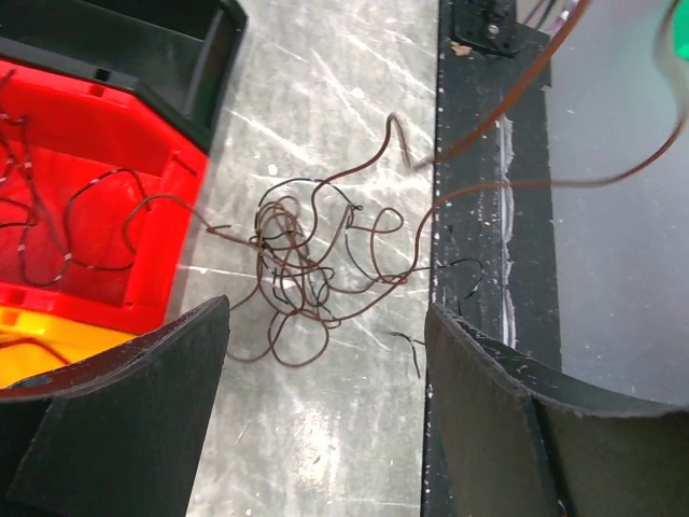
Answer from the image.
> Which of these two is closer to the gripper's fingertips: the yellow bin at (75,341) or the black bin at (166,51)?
yellow bin
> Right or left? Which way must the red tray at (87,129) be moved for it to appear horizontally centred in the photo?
right
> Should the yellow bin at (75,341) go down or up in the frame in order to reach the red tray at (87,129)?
up
